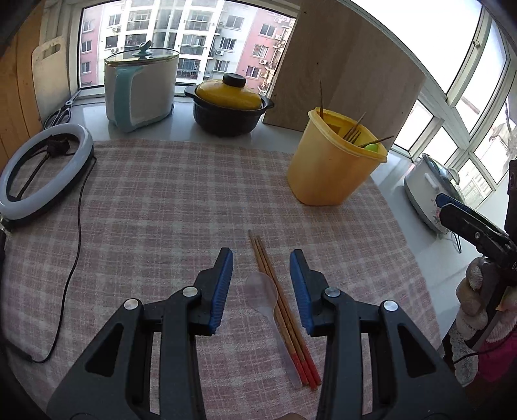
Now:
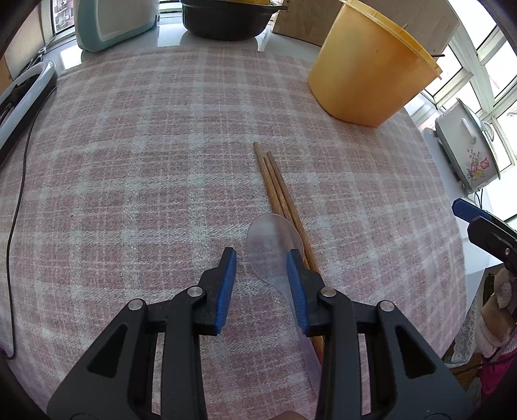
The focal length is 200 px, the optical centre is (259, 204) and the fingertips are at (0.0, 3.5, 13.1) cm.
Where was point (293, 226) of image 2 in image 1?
[272, 280]
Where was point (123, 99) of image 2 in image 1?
[159, 190]
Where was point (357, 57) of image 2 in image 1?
[318, 164]
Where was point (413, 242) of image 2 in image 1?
[365, 286]
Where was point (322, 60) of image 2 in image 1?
[296, 162]
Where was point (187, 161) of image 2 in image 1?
[209, 241]
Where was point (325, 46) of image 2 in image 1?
[297, 151]
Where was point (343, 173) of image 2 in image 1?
[307, 245]
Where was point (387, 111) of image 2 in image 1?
[345, 195]
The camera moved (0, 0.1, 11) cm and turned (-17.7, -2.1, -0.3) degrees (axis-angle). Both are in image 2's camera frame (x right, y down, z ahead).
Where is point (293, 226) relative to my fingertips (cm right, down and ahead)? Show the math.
Same point in image 1: (272, 280)
Lens distortion: small
Corrected for the turn = (272, 280) rotated by (17.7, 2.1, 0.3) degrees = (278, 215)
Shift in x = 278 - 293 = -15 px
Pixels from centre = 278 - 259 = 19 px
Depth = (focal length * move right - pixels from centre * move ahead) / shift = (200 * 0 - 19 * 11) / (-15) = (0 - 209) / (-15) = -209 / (-15) = 13.9 cm
Right of the camera = (x - centre x) * depth / focal length = (293 - 259) * 13.9 / 200 = 2.4 cm
Down from the camera = (y - centre y) * depth / focal length = (226 - 204) * 13.9 / 200 = 1.5 cm
Offset = (right, down, depth) - fingertips = (2.4, 1.5, 13.9) - (0.0, 3.5, 13.1) = (2.4, -2.0, 0.8) cm
If I closed now, would that point be between the fingertips? maybe
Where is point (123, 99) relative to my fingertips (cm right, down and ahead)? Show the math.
Same point in image 1: (159, 190)
Lens distortion: too large to triangulate
Depth ≈ 14.5 cm
Right of the camera ≈ -13.7 cm
Down from the camera ≈ -10.5 cm
Offset = (right, down, depth) - fingertips = (-13.7, -10.5, 14.5) - (0.0, 3.5, 13.1) = (-13.7, -14.0, 1.4) cm
If I closed now, would that point be between the fingertips? no
